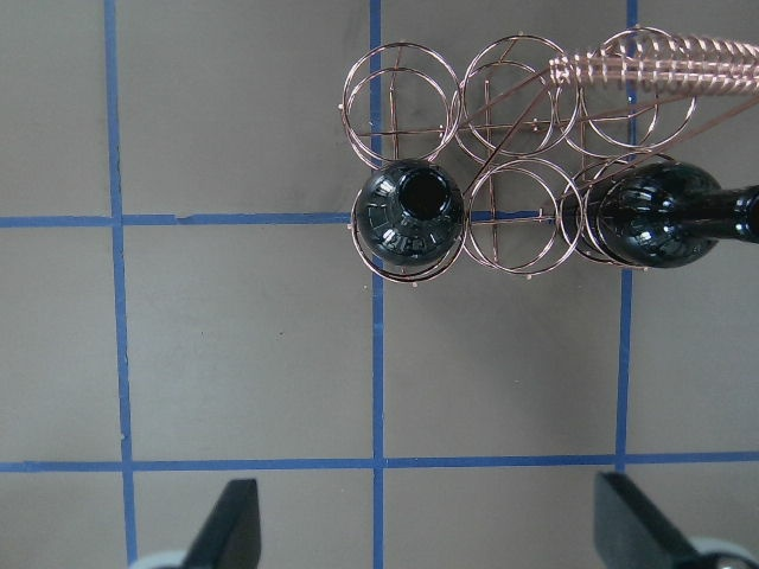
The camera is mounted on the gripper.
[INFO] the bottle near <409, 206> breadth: 70 mm
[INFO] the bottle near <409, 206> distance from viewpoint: 263 mm
